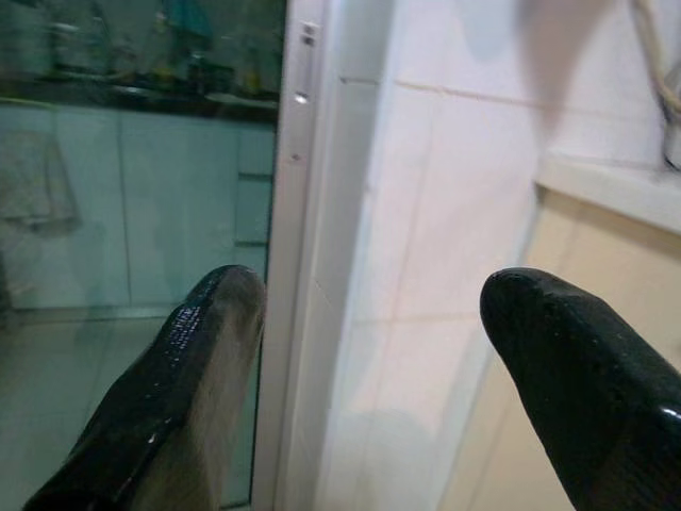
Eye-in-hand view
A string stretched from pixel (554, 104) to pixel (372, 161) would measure 21.8 centimetres.
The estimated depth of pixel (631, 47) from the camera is 47.7 centimetres.
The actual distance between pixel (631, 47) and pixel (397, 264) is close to 35.4 centimetres.
